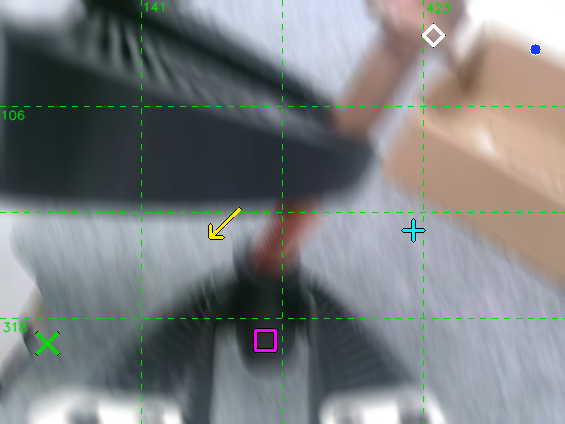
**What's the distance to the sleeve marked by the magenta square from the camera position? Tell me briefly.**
The sleeve marked by the magenta square sits about 12 cm away.

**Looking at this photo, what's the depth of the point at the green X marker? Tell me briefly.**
Its depth is about 21 cm.

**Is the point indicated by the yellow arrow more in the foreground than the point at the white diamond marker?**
No.

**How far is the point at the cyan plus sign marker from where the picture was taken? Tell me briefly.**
Depth: 30 cm.

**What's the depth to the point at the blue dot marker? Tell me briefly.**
The camera is 36 cm from the point at the blue dot marker.

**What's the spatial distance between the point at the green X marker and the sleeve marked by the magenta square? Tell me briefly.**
16 cm

